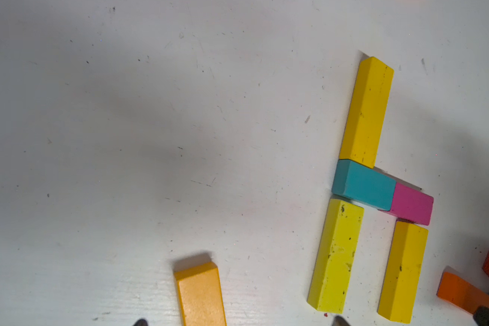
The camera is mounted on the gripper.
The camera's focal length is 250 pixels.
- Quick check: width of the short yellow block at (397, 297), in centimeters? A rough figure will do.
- Around 3 centimeters.
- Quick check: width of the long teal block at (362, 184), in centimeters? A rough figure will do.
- Around 3 centimeters.
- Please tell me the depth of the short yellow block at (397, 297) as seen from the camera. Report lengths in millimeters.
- Around 240 millimeters.
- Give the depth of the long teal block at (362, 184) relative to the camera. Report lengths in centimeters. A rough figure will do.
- Around 22 centimeters.
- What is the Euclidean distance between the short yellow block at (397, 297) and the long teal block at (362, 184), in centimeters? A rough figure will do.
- Around 11 centimeters.
